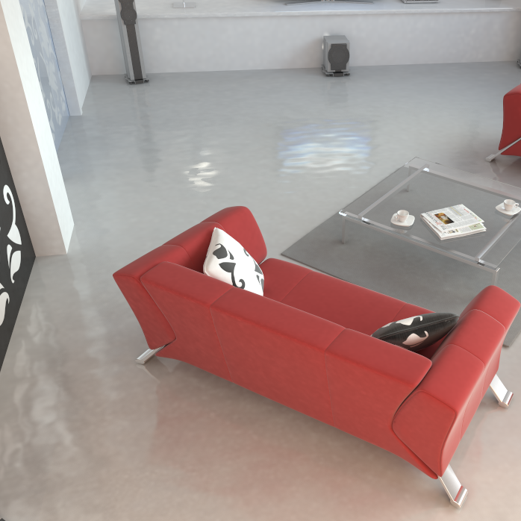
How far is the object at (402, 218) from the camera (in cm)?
444.8
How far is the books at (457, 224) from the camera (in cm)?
446.6
